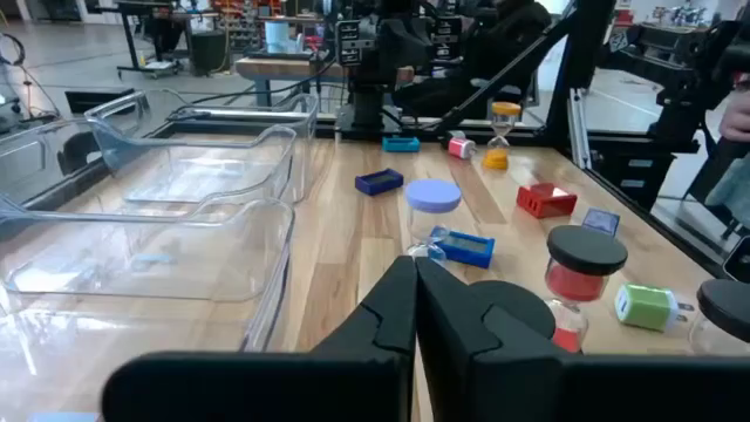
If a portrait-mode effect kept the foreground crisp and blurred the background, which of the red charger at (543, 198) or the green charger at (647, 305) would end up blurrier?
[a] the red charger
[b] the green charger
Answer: a
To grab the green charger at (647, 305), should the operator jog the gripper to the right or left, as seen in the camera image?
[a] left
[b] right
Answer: b
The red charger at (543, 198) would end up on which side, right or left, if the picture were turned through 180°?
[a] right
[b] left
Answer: b
